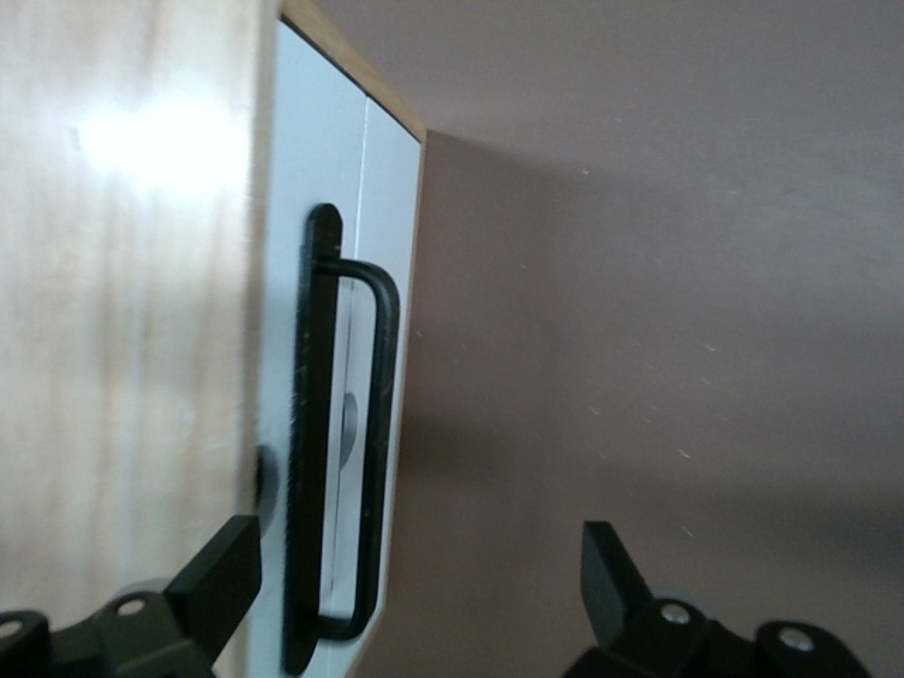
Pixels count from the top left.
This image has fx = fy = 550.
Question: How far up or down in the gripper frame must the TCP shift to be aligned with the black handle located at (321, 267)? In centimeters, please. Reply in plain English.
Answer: Approximately 8.7 cm up.

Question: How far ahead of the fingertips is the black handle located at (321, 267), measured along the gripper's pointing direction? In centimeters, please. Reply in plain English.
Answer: About 4.6 cm along the axis.

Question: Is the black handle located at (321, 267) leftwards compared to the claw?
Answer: Yes.

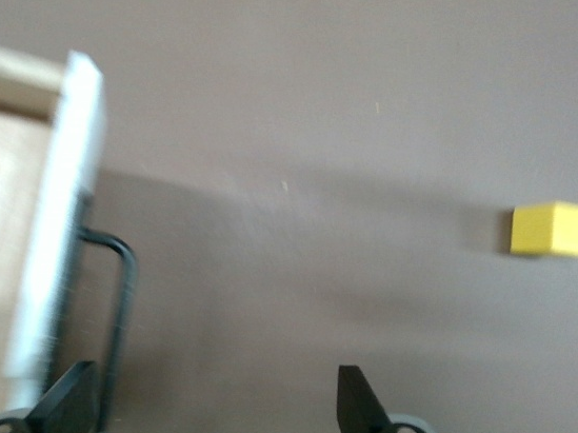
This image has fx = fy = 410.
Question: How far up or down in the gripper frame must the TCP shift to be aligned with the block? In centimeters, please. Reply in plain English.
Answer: Approximately 4.5 cm up.

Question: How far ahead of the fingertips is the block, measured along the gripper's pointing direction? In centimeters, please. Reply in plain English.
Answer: About 26.3 cm along the axis.

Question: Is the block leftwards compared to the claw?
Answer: No.

